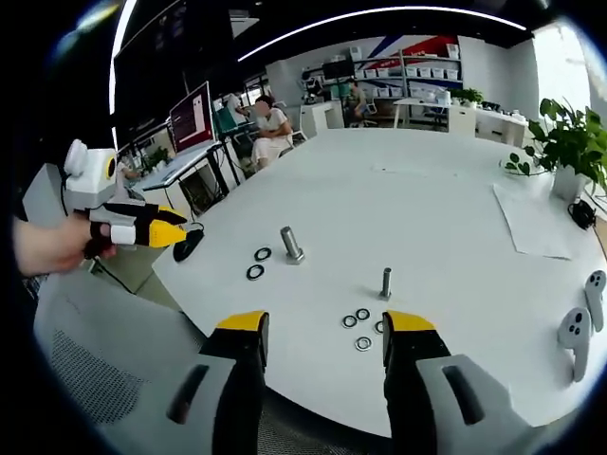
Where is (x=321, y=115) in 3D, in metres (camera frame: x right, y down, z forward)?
(0.048, -2.013, 3.263)

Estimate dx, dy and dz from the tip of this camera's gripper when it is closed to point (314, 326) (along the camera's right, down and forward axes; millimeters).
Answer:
(-18, 81, 120)

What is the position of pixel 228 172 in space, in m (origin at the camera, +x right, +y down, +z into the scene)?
(-1.122, -0.650, 2.231)

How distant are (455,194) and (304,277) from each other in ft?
1.32

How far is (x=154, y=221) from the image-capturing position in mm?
171

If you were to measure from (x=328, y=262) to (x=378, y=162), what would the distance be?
0.44 metres

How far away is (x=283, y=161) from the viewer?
81.5 centimetres

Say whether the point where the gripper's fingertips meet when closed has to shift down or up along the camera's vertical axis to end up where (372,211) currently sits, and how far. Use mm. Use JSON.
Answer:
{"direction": "up", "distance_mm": 85}

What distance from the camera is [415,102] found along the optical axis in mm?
2166

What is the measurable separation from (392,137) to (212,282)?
90.3 cm

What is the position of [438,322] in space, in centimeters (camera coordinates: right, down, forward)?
(15.6, 12.7, 20.7)

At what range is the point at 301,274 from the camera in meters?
0.33

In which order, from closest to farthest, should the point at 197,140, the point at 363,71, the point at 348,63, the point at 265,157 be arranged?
the point at 197,140 < the point at 265,157 < the point at 348,63 < the point at 363,71

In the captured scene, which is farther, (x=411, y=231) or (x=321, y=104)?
(x=321, y=104)

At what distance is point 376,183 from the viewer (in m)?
0.51

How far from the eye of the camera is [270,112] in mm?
1964

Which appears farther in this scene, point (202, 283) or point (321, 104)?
point (321, 104)

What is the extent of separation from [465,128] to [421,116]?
1.92 metres

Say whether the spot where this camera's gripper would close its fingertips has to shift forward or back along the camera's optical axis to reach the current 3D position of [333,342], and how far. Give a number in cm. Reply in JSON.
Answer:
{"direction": "forward", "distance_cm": 9.7}

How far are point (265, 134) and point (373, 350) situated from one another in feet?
7.98

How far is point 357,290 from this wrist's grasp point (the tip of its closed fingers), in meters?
0.16

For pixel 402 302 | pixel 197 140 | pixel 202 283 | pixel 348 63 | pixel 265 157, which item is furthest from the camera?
pixel 348 63

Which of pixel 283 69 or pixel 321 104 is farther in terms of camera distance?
pixel 283 69

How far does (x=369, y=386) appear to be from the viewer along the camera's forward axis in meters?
0.17

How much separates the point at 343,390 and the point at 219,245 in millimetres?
405

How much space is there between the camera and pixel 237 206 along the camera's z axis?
0.58 m

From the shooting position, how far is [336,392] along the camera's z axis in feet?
0.56
